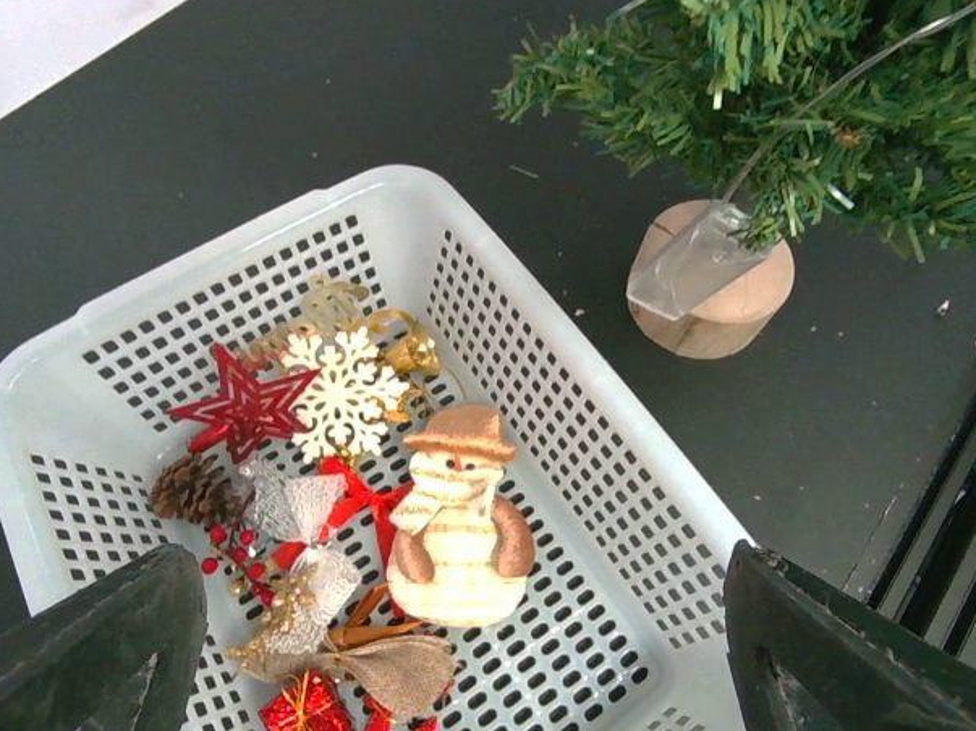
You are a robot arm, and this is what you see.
Query: Quick one: fingertip distance to the shiny red star located at (246, 413)?
Result: 304 mm
Query: Which gripper-frame move puts the fingers right at the basket located at (611, 655)?
Result: right by 76 mm, down by 219 mm, forward by 169 mm
Query: how far forward must the claw go to be level with the cream snowflake located at (343, 405)
Result: 264 mm
Query: remaining gripper advance to the snowman located at (458, 568)?
Result: 192 mm
Query: Distance between end-effector fingertips and the bumpy pine cone located at (193, 490)?
Result: 302 mm
Query: Which way should I jog the tool to line it up with the cream snowflake located at (343, 405), left or right?
Result: left
Query: Which way is the snowman located at (458, 568) from the fingertips, left or right, and how far?
Result: left by 6 mm
